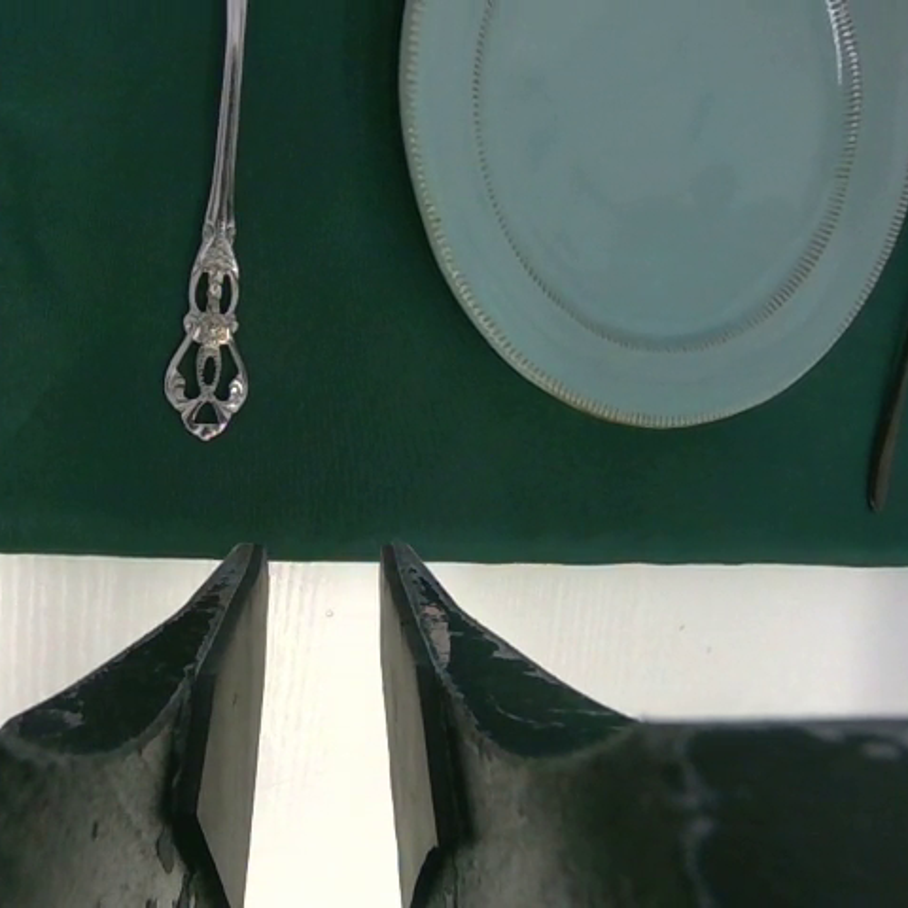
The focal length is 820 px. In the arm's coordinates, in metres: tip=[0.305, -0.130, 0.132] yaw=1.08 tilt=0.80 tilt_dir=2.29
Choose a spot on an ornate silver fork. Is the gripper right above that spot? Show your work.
Ornate silver fork: pixel (205, 411)
Going straight down, the gripper lands at: (201, 468)
Error right in the image: about 0.002 m
Error up in the image: about 0.018 m
Image right, in the arm's axes = (cos(yaw), sin(yaw)) = (cos(1.08), sin(1.08)) = (0.471, 0.882)
Image up, in the arm's axes = (-sin(yaw), cos(yaw)) = (-0.882, 0.471)
Move = error right * image right + error up * image up = 0.002 * (0.471, 0.882) + 0.018 * (-0.882, 0.471) = (-0.015, 0.010) m
Goal = tip + move = (0.305, -0.130) + (-0.015, 0.010) = (0.290, -0.120) m
Distance to move = sqrt((-0.015)^2 + 0.010^2) = 0.018 m
Lined up (within 0.02 m)? 0.018 < 0.02, so yes
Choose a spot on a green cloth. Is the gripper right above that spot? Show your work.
Green cloth: pixel (394, 439)
Going straight down, the gripper lands at: (201, 468)
Error right in the image: about 0.066 m
Error up in the image: about 0.006 m
Image right, in the arm's axes = (cos(yaw), sin(yaw)) = (cos(1.08), sin(1.08)) = (0.471, 0.882)
Image up, in the arm's axes = (-sin(yaw), cos(yaw)) = (-0.882, 0.471)
Move = error right * image right + error up * image up = 0.066 * (0.471, 0.882) + 0.006 * (-0.882, 0.471) = (0.026, 0.061) m
Goal = tip + move = (0.305, -0.130) + (0.026, 0.061) = (0.331, -0.069) m
Distance to move = sqrt(0.026^2 + 0.061^2) = 0.066 m
Lined up (within 0.02 m)? 0.066 >= 0.02, so no
